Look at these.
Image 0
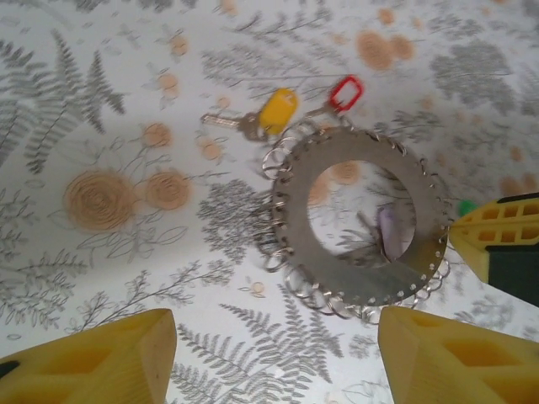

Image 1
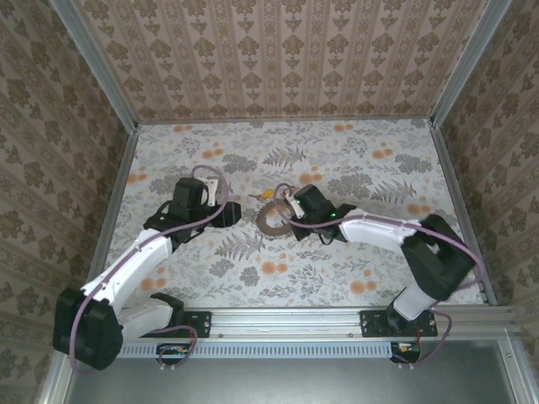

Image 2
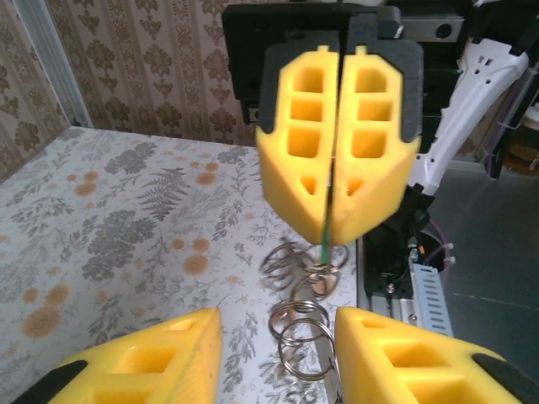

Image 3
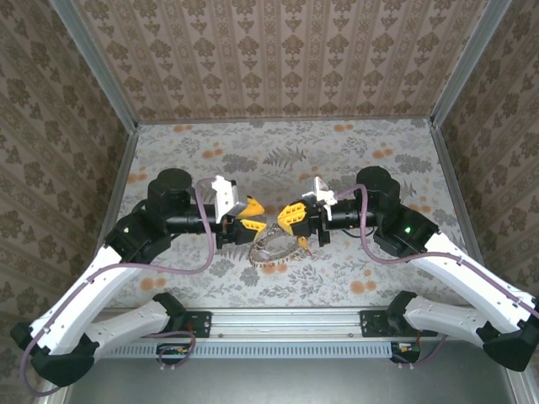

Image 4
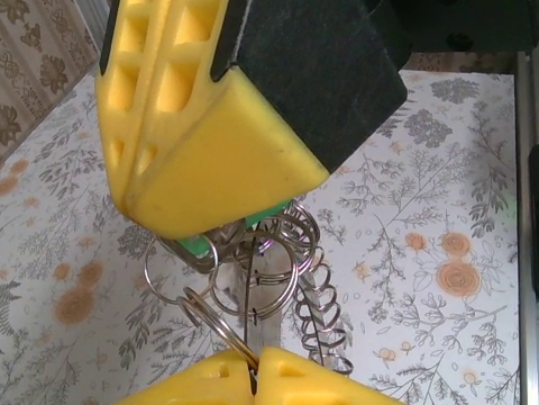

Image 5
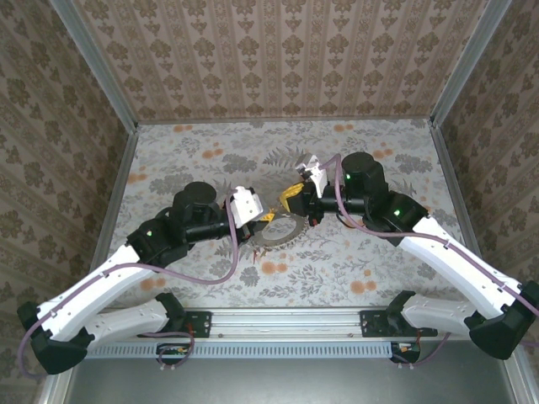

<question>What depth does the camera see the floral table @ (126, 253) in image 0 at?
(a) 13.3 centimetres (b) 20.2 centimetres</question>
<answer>b</answer>
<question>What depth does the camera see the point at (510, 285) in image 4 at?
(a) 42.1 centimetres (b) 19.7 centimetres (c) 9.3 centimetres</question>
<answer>a</answer>
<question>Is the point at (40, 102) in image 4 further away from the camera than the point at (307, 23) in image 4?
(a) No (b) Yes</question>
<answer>b</answer>
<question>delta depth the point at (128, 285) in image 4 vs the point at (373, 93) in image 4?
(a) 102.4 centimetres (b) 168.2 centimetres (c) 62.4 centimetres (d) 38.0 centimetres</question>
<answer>d</answer>
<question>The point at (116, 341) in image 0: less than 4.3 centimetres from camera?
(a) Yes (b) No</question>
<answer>b</answer>
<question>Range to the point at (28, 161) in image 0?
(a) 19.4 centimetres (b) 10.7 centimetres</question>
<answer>a</answer>
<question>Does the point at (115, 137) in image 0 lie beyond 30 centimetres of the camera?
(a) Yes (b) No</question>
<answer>b</answer>
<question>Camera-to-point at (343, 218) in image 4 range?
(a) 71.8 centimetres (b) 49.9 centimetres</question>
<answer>b</answer>
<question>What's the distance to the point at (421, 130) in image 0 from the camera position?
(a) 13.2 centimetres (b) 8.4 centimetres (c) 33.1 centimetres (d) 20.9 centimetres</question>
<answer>c</answer>
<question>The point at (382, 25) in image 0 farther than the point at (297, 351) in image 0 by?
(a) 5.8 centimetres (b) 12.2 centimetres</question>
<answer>b</answer>
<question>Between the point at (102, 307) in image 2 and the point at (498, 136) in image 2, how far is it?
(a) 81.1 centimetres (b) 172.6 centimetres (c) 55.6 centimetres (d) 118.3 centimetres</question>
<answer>a</answer>
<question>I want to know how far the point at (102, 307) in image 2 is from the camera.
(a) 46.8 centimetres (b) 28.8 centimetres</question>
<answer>a</answer>
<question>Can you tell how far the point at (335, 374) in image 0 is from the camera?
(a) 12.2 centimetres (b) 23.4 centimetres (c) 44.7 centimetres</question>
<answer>b</answer>
